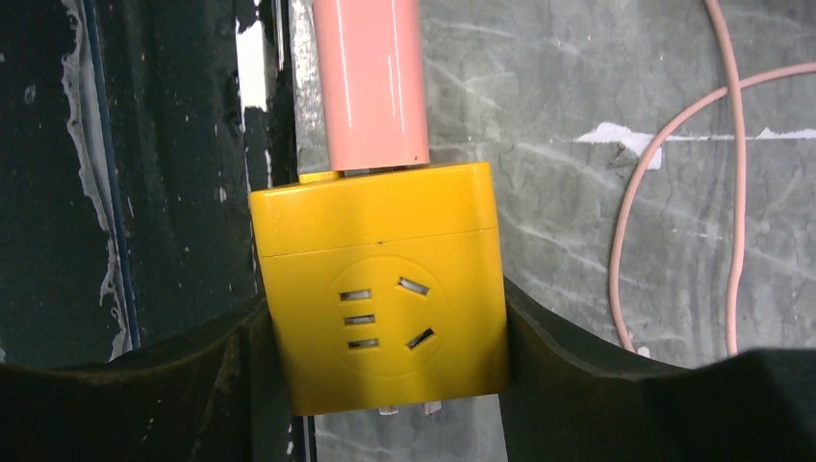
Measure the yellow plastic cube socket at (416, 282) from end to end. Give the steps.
Physical span: about 5.7 cm
Edge pixels: (268, 299), (502, 273)
Apparent span = sqrt((502 - 268)^2 + (299 - 273)^2) = 235 px
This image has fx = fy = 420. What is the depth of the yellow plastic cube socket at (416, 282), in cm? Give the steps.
Depth = focal length * physical span / apparent span = 420 * 5.7 / 235 = 10.2 cm
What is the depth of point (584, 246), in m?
0.157
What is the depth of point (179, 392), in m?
0.062
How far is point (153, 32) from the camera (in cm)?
14.8
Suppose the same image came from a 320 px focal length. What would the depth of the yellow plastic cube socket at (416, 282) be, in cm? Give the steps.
Depth = focal length * physical span / apparent span = 320 * 5.7 / 235 = 7.8 cm
